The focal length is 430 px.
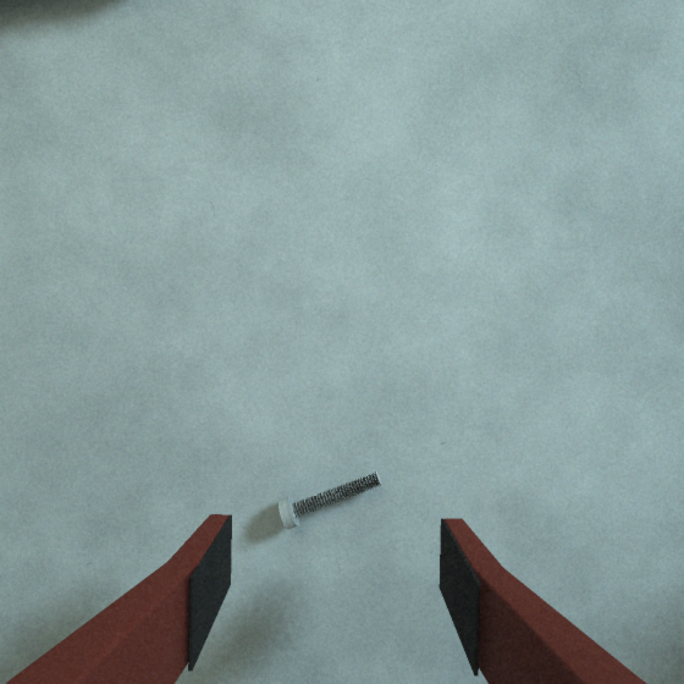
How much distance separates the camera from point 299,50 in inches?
6.54

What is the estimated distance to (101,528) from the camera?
0.17 m

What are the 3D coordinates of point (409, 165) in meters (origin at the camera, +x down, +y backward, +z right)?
(-0.069, -0.167, 0.027)

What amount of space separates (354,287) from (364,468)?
0.07 m

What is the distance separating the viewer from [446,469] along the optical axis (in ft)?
0.56

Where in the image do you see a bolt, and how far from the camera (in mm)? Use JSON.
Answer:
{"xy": [323, 500], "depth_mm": 163}

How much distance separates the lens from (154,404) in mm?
171

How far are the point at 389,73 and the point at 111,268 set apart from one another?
133 millimetres

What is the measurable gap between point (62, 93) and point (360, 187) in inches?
4.83

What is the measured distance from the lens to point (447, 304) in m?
0.17

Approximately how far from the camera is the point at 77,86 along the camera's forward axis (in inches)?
6.58

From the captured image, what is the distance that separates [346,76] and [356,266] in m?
0.07

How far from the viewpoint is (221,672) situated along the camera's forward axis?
174 mm

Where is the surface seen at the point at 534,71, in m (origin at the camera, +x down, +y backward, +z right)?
(-0.105, -0.166, 0.075)

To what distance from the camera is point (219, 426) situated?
0.17m
